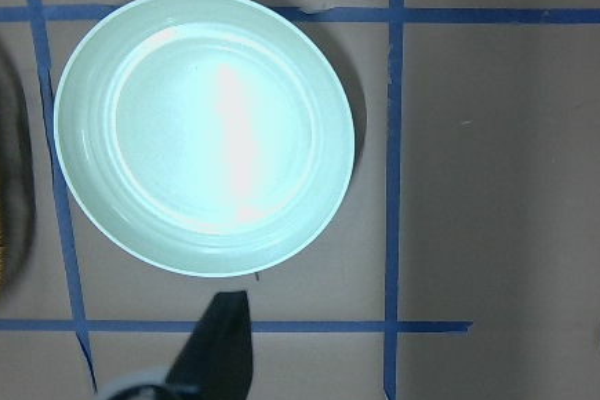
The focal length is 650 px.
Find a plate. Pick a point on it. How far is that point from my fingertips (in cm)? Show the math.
Where the fingertips would meet: pixel (442, 305), depth ≈ 15.9 cm
Plate: pixel (206, 130), depth ≈ 44.6 cm
Ahead = object depth − fingertip depth = 44.6 − 15.9 = 28.7 cm
Right of the fingertips ≈ -14.3 cm
Down from the fingertips ≈ -5.2 cm
Total distance = √(ahead² + right² + down²) = √(28.7² + (-14.3)² + (-5.2)²) = 32.5 cm
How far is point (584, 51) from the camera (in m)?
0.439
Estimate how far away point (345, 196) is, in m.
0.468
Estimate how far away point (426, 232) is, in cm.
47.7
